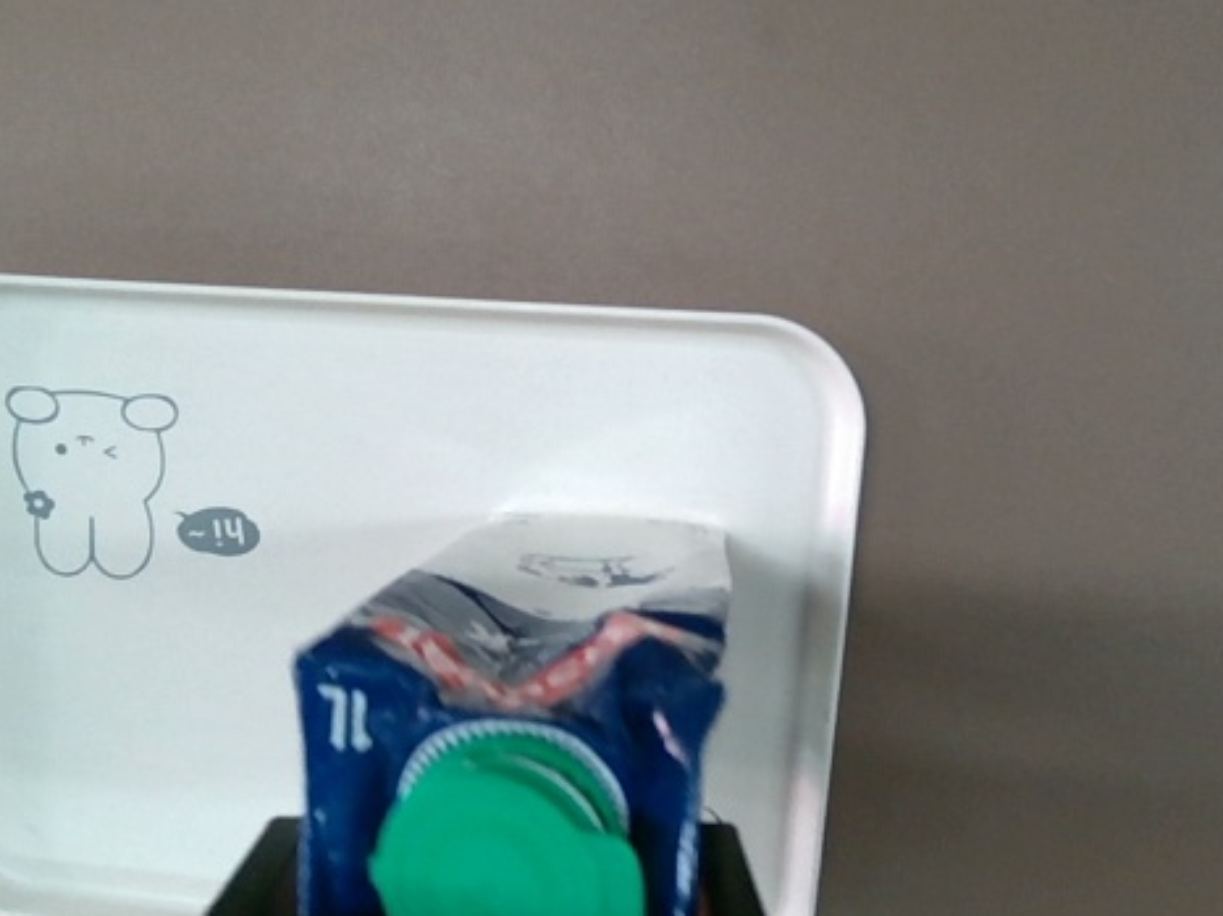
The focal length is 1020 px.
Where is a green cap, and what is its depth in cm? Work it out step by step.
Pixel: (507, 883)
Edge pixels: (376, 889), (626, 840)
Size in the image = √((626 - 376)² + (889 - 840)²) = 255 px
Actual size ≈ 3.2 cm
Depth = focal length × actual size / size in the image = 1020 × 3.2 / 255 = 12.8 cm
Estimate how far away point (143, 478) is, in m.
0.335
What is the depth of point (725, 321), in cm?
30.7
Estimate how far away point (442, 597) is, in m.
0.157
